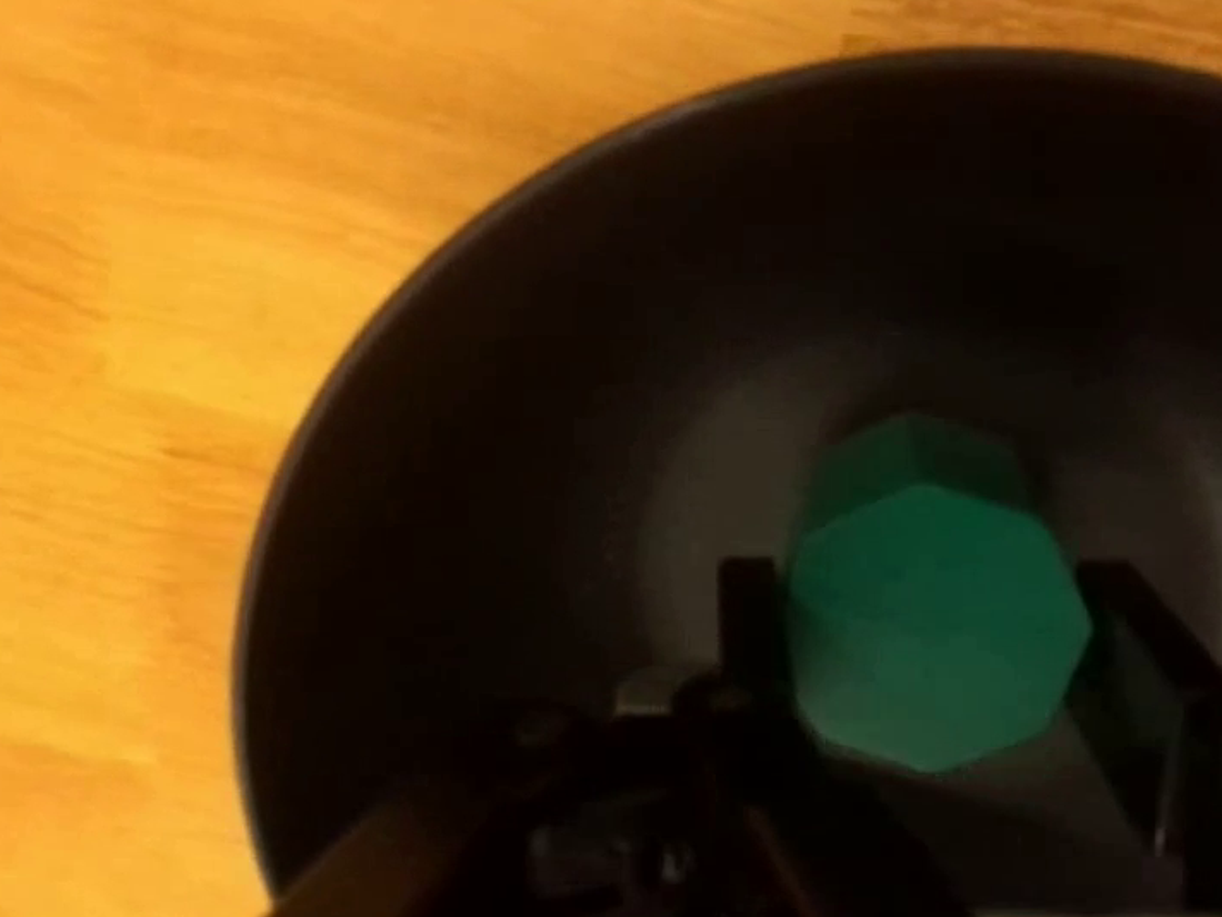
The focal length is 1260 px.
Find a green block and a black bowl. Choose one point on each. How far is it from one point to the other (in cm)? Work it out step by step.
Green block: pixel (936, 608), depth ~ 15.5 cm
Black bowl: pixel (1066, 248), depth ~ 16.7 cm
Difference in the image plane ~ 5.1 cm
Depth difference = 16.7 - 15.5 = 1.2 cm
Straight-line distance = sqrt(difference in the image plane**2 + depth difference**2) = sqrt(5.1**2 + 1.2**2) = 5.2 cm
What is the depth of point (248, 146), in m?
0.20
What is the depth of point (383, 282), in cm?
20.5
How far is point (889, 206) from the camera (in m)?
0.16
